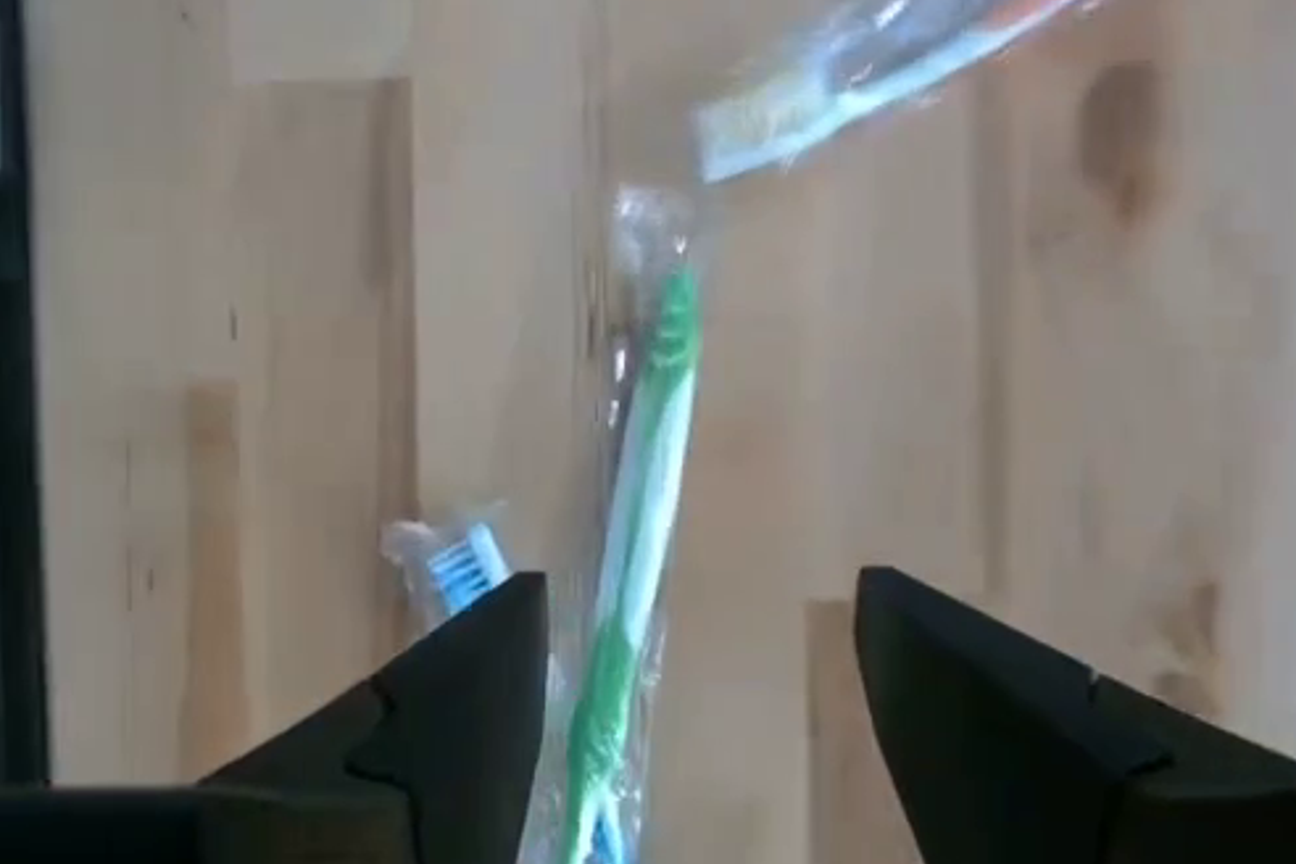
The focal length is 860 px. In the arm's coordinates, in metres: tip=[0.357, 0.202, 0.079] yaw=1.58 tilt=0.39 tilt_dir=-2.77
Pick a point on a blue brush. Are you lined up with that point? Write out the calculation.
Blue brush: at (457, 551)
Where the gripper would land: (737, 535)
Error right in the picture: about -0.062 m
Error up in the picture: about -0.003 m
Picture right, in the arm's axes = (cos(yaw), sin(yaw)) = (cos(1.58), sin(1.58)) = (-0.009, 1.000)
Picture up, in the arm's axes = (-sin(yaw), cos(yaw)) = (-1.000, -0.009)
Move = error right * picture right + error up * picture up = -0.062 * (-0.009, 1.000) + (-0.003) * (-1.000, -0.009) = (0.004, -0.062) m
Goal = tip + move = (0.357, 0.202) + (0.004, -0.062) = (0.361, 0.140) m
Length of the move = sqrt(0.004^2 + (-0.062)^2) = 0.062 m
Lined up (within 0.02 m)? 0.062 >= 0.02, so no
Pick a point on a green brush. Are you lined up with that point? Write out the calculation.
Green brush: at (641, 549)
Where the gripper would land: (737, 535)
Error right in the picture: about -0.020 m
Error up in the picture: about -0.003 m
Picture right, in the arm's axes = (cos(yaw), sin(yaw)) = (cos(1.58), sin(1.58)) = (-0.009, 1.000)
Picture up, in the arm's axes = (-sin(yaw), cos(yaw)) = (-1.000, -0.009)
Move = error right * picture right + error up * picture up = -0.020 * (-0.009, 1.000) + (-0.003) * (-1.000, -0.009) = (0.003, -0.020) m
Goal = tip + move = (0.357, 0.202) + (0.003, -0.020) = (0.360, 0.182) m
Length of the move = sqrt(0.003^2 + (-0.020)^2) = 0.02022 m
Lined up (within 0.02 m)? 0.02022 >= 0.02, so no
